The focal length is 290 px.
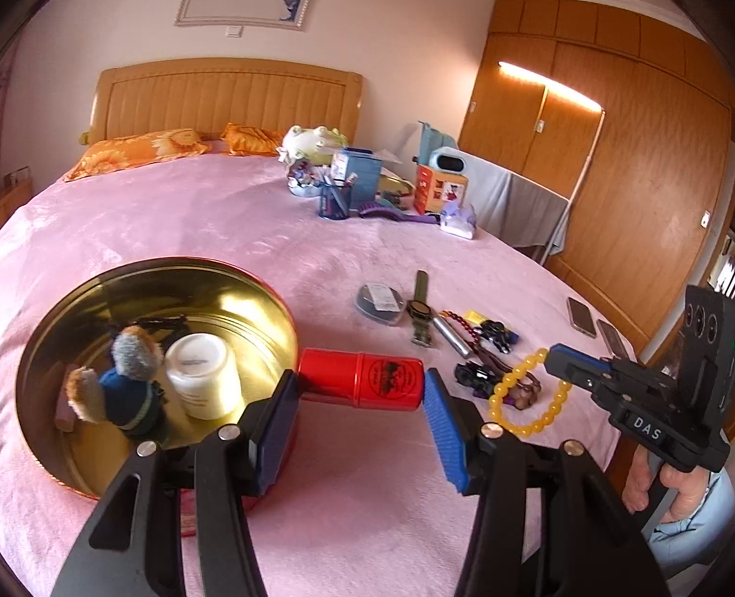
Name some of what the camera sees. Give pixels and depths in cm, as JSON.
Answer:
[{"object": "round red-and-gold metal tin", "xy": [267, 297], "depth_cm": 26.2}, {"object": "pink plush blanket", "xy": [220, 230], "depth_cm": 51.3}, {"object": "fuzzy blue-and-tan plush toy", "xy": [125, 387], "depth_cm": 15.8}, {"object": "small red cylindrical metal canister", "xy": [360, 380], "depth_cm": 11.6}, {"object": "white plastic jar", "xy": [202, 373], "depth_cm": 18.7}]

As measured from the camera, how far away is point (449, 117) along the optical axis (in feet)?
6.940

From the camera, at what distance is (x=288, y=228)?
0.595 metres

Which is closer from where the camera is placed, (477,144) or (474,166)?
(474,166)

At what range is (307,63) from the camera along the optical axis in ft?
4.644

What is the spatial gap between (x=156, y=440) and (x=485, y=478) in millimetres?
254

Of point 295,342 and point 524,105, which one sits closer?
point 295,342

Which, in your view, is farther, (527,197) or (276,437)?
(527,197)

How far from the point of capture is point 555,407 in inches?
7.02

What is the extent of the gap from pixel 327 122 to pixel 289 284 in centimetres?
171.4

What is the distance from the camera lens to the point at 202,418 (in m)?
0.201

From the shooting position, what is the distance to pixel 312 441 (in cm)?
22.5

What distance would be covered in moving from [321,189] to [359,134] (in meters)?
1.506

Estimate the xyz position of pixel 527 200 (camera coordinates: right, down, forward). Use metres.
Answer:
(0.837, -0.511, 1.294)

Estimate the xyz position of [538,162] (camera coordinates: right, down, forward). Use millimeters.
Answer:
(1253, -996, 1690)

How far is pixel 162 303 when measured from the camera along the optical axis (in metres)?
0.285

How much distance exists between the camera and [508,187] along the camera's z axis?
1.176 m

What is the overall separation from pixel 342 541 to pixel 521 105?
2.561 metres
